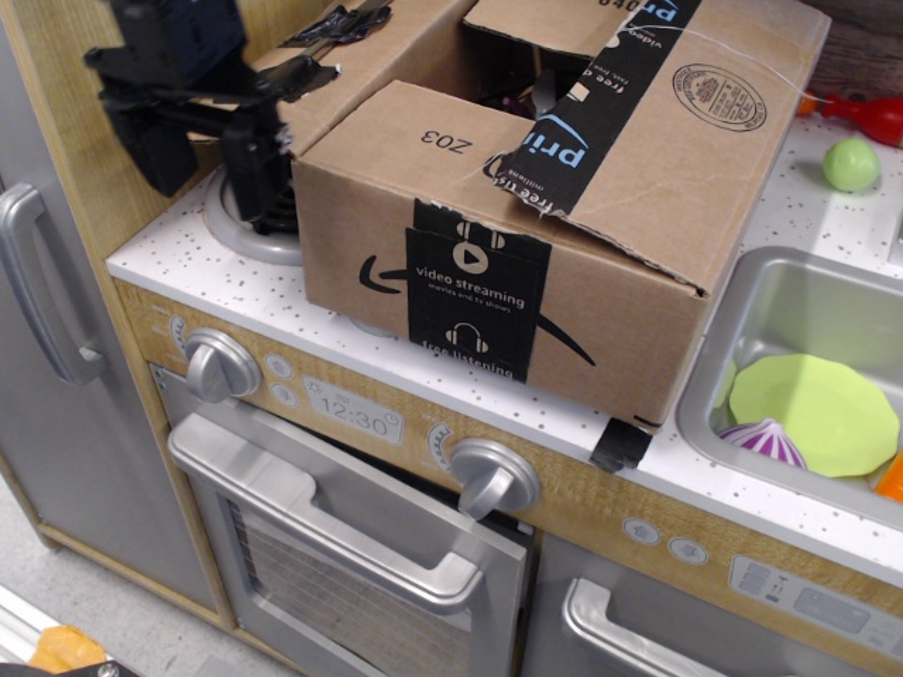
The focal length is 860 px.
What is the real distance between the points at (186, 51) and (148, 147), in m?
0.07
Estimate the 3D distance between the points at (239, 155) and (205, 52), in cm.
4.5
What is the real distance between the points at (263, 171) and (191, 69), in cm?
5.6
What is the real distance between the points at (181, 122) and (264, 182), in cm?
4.5
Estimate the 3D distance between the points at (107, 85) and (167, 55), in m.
0.06
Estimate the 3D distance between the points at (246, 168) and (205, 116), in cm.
3.1
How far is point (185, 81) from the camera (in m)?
0.36
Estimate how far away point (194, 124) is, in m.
0.39
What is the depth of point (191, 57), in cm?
35.8
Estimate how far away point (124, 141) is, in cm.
40.1
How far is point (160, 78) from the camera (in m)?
0.36
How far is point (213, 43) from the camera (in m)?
0.37
